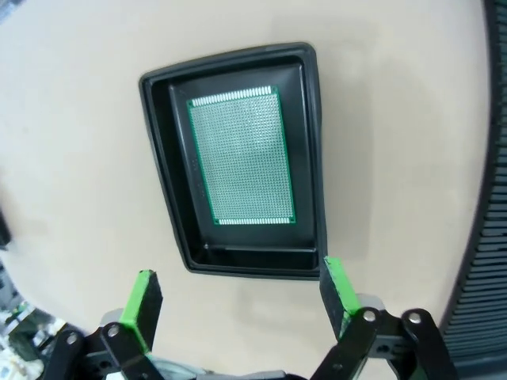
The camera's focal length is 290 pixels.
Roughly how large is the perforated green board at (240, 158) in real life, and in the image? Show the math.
True size ≈ 11.8 cm
Edges: (231, 91), (250, 223)
Apparent size = sqrt((250 - 231)^2 + (223 - 91)^2) = 133 px
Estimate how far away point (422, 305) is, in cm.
25.5
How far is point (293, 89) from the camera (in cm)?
20.7
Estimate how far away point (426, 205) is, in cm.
21.6
